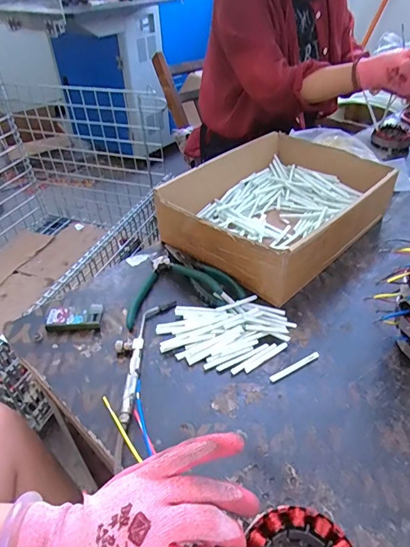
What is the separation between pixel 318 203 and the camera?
2.204ft

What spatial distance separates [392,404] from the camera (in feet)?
1.31

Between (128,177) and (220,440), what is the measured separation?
4.054 feet

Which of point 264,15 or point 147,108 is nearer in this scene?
point 264,15

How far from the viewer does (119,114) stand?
1.18 m

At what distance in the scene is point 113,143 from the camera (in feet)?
4.13

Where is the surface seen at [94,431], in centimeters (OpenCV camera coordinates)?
(-10.7, 15.4, 38.6)

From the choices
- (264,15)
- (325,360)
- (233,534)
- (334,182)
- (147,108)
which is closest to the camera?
(233,534)

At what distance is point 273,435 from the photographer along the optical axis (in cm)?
37.9

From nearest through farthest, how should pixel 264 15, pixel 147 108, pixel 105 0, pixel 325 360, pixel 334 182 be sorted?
pixel 325 360
pixel 334 182
pixel 264 15
pixel 147 108
pixel 105 0

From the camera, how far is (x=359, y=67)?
29.06 inches

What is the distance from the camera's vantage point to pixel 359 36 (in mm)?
1796

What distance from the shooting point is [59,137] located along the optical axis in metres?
1.35

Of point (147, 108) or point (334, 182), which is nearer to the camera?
point (334, 182)

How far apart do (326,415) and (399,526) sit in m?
0.10

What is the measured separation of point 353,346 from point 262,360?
109 millimetres

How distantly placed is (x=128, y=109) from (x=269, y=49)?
47.9 cm

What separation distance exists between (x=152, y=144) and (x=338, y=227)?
0.87 metres

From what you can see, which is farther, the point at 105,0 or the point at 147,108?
the point at 105,0

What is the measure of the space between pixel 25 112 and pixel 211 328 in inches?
48.91

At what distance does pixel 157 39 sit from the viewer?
69.97 inches

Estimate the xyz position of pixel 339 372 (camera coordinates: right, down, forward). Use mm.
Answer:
(146, 108, 430)

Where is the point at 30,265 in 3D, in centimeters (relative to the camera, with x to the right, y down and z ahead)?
(-58.4, -2.5, 132.3)
